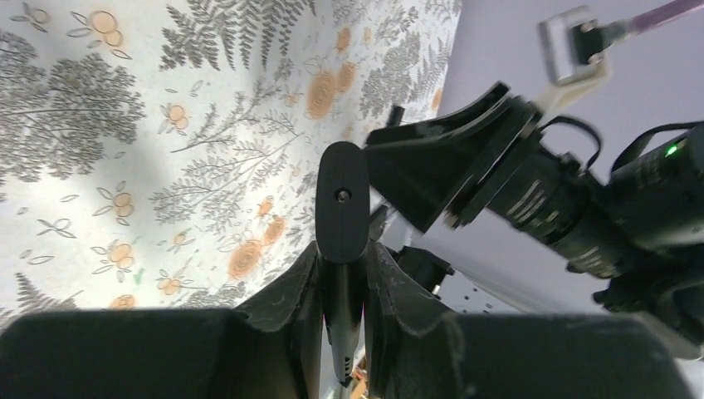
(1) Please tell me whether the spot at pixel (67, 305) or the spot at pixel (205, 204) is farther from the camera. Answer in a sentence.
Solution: Comparing the spot at pixel (205, 204) and the spot at pixel (67, 305), the more distant object is the spot at pixel (205, 204).
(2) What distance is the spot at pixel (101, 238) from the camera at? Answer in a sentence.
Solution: From the look of it, the spot at pixel (101, 238) is 21.0 cm from the camera.
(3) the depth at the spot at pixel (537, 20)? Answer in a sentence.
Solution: The spot at pixel (537, 20) has a depth from the camera of 54.9 cm.
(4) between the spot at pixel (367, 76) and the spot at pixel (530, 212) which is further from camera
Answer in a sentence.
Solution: Of the spot at pixel (367, 76) and the spot at pixel (530, 212), the more distant from the viewpoint is the spot at pixel (367, 76).
